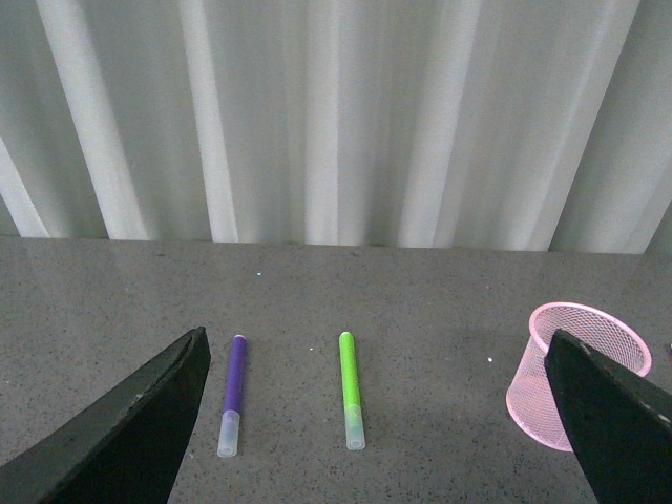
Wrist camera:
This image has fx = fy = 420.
1. So how far away from us is the lime-green pen at [351, 389] in this picture (m)? Answer in a sentence.
From where the picture was taken, the lime-green pen at [351, 389] is about 0.402 meters away.
2. Find the depth of the purple pen at [232, 393]. Use m. Answer in a sentence.
The purple pen at [232, 393] appears at a camera distance of 0.395 meters.
3. Which one is less deep in the scene, the surface at [330, 309] or the surface at [158, 465]? Answer in a sentence.
Weighing the surface at [330, 309] against the surface at [158, 465] for camera distance, the nearer is the surface at [158, 465].
4. I want to know how far the lime-green pen at [351, 389] is from the purple pen at [232, 393]. Use m. Answer in a sentence.
The Euclidean distance from the lime-green pen at [351, 389] to the purple pen at [232, 393] measures 0.112 meters.
5. I wonder if the surface at [473, 75] is further away from the camera than the surface at [651, 230]. Yes or no?
No.
6. What distance is the surface at [278, 287] from the camera at (m)? Answer in a sentence.
The surface at [278, 287] lies at roughly 0.558 meters from the camera.
7. I'd like the distance from the camera to the surface at [333, 207]. Use m. Answer in a sentence.
The surface at [333, 207] lies at roughly 0.619 meters from the camera.
8. Could you estimate how far the surface at [128, 24] is from the camera (m)? Tell me briefly.
The depth of the surface at [128, 24] is 0.515 meters.
